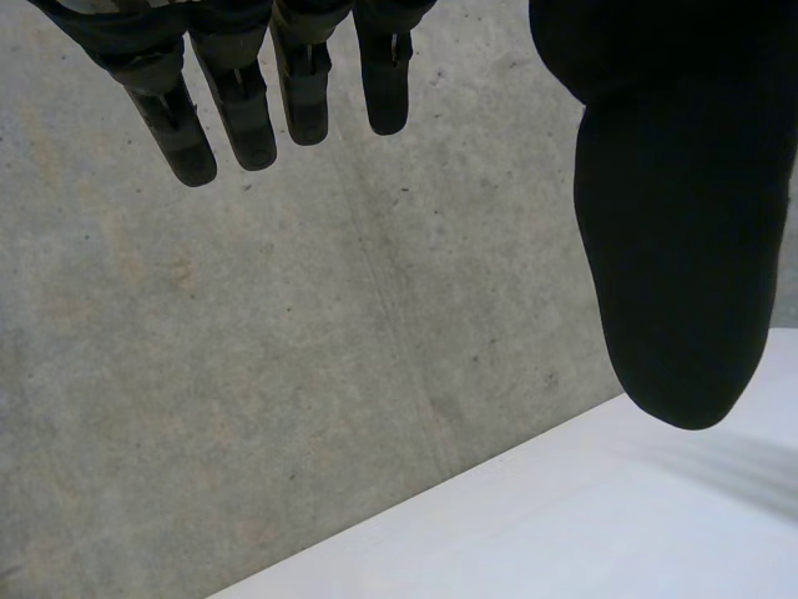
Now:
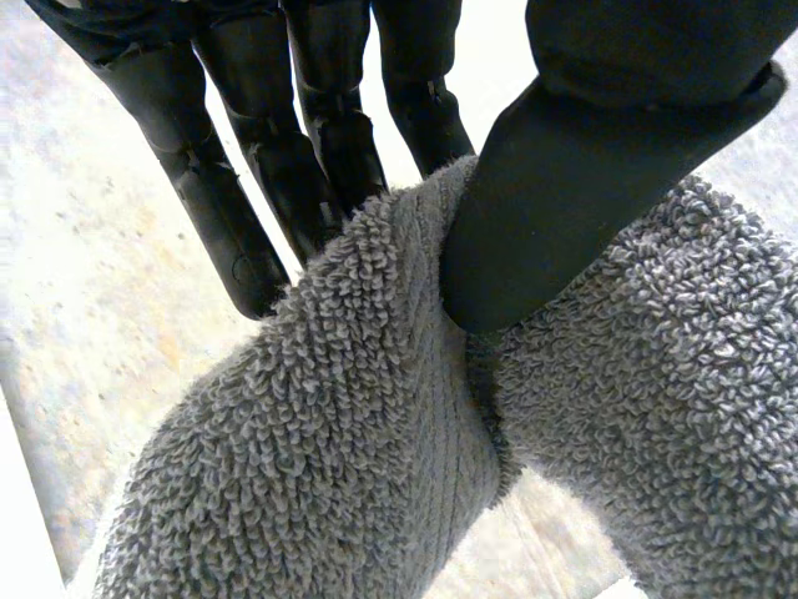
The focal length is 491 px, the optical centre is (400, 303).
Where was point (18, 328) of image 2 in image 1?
out of view
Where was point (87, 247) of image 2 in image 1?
out of view
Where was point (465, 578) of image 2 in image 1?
[357, 440]
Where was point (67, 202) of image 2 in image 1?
out of view
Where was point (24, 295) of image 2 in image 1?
out of view
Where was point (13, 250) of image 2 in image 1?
out of view
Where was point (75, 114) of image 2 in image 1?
out of view
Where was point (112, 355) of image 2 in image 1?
out of view
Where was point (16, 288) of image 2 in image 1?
out of view
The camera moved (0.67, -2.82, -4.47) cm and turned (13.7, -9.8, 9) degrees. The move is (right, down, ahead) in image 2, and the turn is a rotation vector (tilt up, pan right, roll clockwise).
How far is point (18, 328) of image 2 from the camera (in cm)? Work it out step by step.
Same point in image 1: out of view, so can't triangulate
Depth by eye ≈ 70.2 cm
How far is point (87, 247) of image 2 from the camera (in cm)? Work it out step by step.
Same point in image 1: out of view, so can't triangulate
Depth by eye ≈ 74.5 cm
